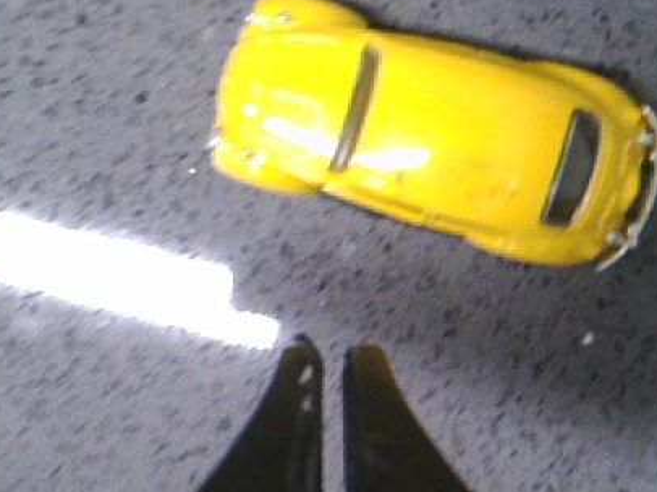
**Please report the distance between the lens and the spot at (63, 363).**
I'd say 22.3 centimetres.

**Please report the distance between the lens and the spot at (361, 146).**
I'd say 17.4 centimetres.

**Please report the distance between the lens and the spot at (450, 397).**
I'd say 21.4 centimetres.

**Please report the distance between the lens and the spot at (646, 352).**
I'd say 20.8 centimetres.

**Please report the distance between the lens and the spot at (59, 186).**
I'd say 21.9 centimetres.

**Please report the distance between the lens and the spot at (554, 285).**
I'd say 20.9 centimetres.

